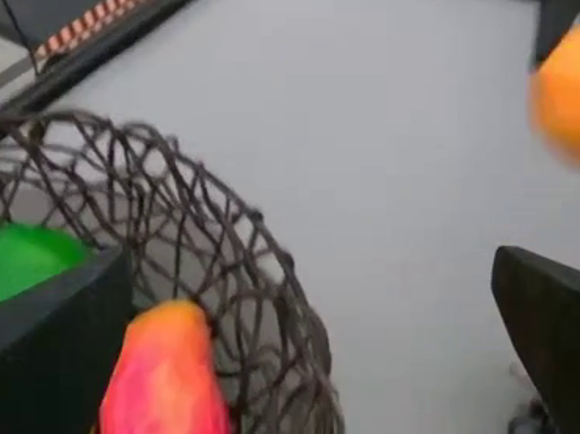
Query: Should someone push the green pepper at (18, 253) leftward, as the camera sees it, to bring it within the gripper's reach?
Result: no
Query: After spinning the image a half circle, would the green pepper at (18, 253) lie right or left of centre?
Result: right
